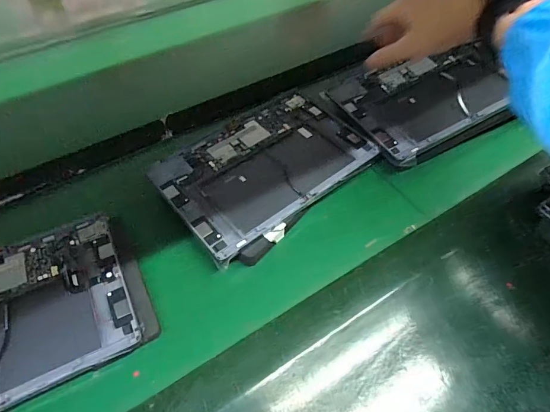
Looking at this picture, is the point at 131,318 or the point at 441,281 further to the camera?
the point at 441,281

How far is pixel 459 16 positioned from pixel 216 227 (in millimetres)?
335

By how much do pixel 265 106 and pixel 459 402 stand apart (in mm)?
415

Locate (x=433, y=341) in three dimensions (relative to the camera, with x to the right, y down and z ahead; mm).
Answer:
(151, 129, 361)

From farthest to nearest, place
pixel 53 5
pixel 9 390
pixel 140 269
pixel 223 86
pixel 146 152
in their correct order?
pixel 53 5, pixel 223 86, pixel 146 152, pixel 140 269, pixel 9 390

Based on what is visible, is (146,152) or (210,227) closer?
(210,227)

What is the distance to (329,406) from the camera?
1.070 ft

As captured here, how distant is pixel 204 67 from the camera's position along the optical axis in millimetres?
684

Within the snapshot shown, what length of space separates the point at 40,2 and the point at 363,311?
3.253 ft

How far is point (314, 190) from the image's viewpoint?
443 millimetres

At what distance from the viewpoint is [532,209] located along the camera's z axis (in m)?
0.444

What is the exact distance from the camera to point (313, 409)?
324mm

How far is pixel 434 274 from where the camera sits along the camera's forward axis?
1.332ft

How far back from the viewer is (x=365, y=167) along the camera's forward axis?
1.540ft

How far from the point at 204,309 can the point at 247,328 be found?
2.00 inches

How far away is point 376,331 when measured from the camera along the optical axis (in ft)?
1.201

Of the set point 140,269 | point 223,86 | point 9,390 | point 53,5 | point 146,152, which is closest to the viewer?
point 9,390

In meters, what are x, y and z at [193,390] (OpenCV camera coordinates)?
(-0.070, 0.159, 0.320)

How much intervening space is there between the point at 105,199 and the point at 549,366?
48.6 centimetres

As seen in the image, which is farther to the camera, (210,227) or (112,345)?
(210,227)

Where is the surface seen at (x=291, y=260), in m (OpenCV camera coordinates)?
(0.019, 0.064, 0.437)

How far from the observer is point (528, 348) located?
363 mm

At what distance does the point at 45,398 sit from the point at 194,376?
0.436 ft
